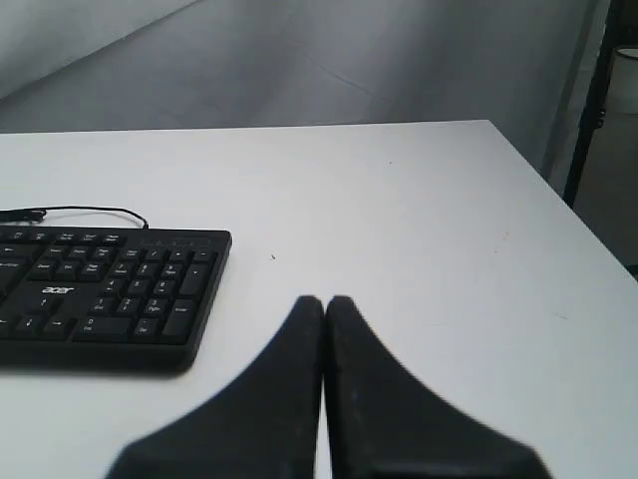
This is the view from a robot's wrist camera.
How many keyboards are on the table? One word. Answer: One
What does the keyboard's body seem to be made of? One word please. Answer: Plastic
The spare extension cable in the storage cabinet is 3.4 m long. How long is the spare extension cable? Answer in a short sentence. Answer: The spare extension cable is 3.4 m long.
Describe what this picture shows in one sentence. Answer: A black Acer keyboard sits at the left of a mostly empty white table, with a dark gripper poking up from the bottom edge and a grey panel behind.
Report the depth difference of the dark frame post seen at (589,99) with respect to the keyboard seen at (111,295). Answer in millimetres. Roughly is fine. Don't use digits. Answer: Five hundred forty millimetres
